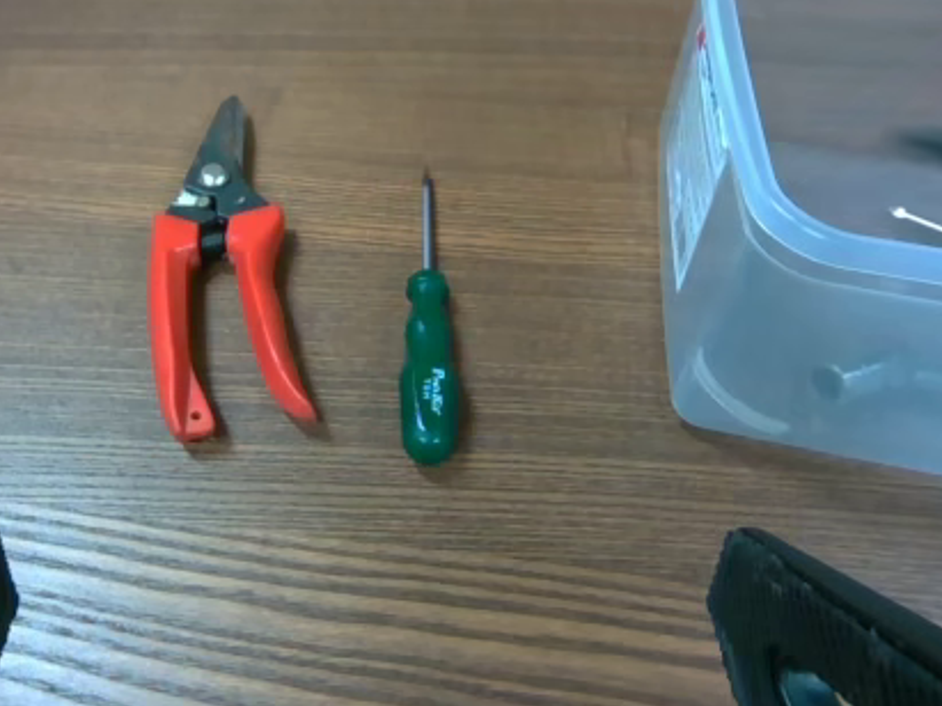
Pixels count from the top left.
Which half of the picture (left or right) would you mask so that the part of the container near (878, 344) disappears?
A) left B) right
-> B
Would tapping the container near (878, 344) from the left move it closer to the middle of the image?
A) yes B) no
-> B
